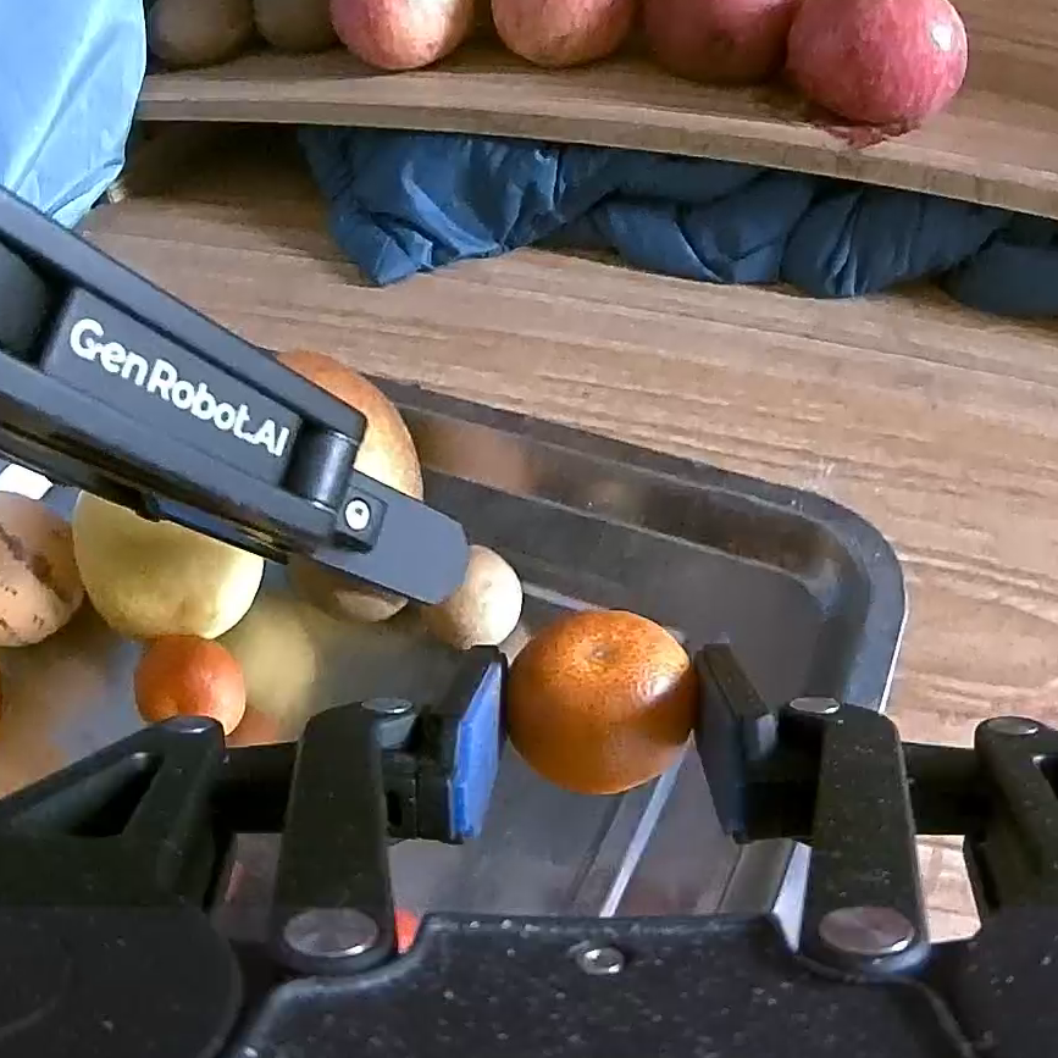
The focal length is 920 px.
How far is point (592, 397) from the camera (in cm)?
32.3
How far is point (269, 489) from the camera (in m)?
0.122
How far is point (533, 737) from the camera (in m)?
0.130
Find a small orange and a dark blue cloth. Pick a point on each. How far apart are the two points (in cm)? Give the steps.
Small orange: at (599, 702), depth ≈ 12.7 cm
Dark blue cloth: at (416, 200), depth ≈ 38.0 cm
Difference in the image plane ≈ 16.4 cm
Depth difference = 38.0 − 12.7 = 25.3 cm
Total distance = √(difference in the image plane² + depth difference²) = √(16.4² + 25.3²) = 30.2 cm
